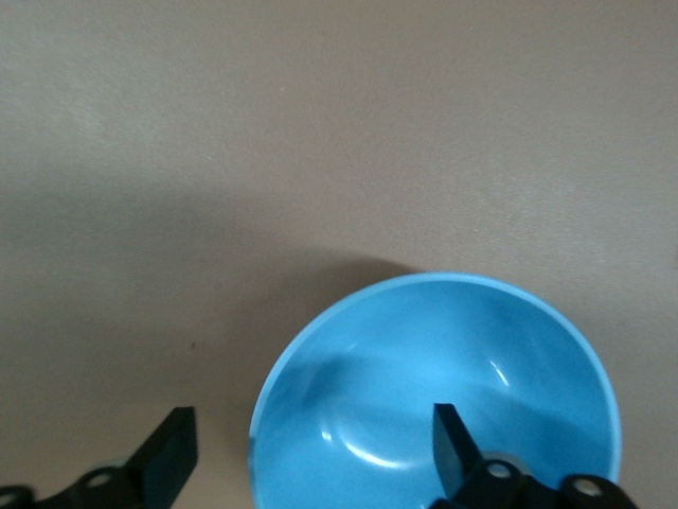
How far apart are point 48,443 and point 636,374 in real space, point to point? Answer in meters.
~0.290 m

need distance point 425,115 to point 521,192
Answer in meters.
~0.058 m

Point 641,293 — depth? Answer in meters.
~0.200 m

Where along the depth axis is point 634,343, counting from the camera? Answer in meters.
~0.202 m

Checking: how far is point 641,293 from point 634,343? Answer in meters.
~0.025 m

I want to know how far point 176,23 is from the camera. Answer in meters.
~0.179 m

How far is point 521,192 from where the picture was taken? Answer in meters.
~0.192 m

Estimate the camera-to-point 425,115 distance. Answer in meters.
~0.187 m

